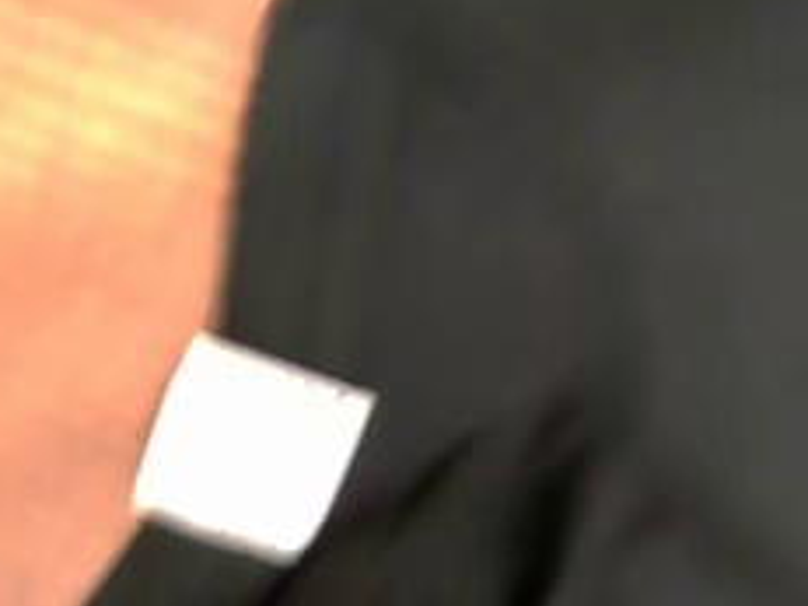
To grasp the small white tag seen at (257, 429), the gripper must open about 0.038 m.
